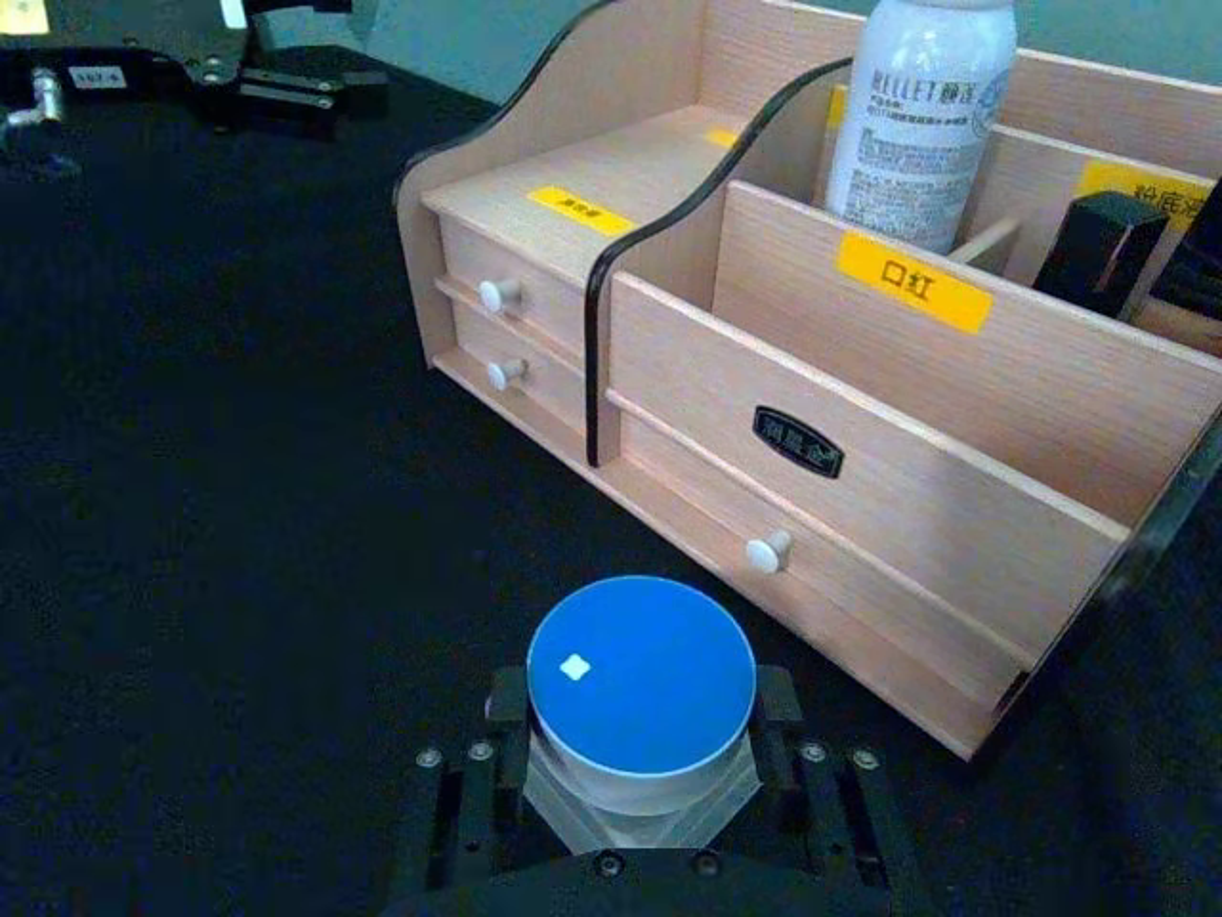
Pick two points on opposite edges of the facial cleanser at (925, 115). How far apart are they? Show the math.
Physical size ≈ 4.2 cm
Opposite edges: (848, 97), (989, 130)
Apparent size = √((989 − 848)² + (130 − 97)²) = 145 px
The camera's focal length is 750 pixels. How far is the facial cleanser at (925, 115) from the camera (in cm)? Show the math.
Depth = focal length × physical size ÷ apparent size = 750 × 4.2 ÷ 145 = 21.7 cm
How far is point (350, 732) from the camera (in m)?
0.22
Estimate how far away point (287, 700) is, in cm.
23.1
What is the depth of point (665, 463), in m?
0.28
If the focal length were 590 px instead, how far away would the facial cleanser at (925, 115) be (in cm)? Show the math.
Depth = focal length × physical size ÷ apparent size = 590 × 4.2 ÷ 145 = 17.1 cm
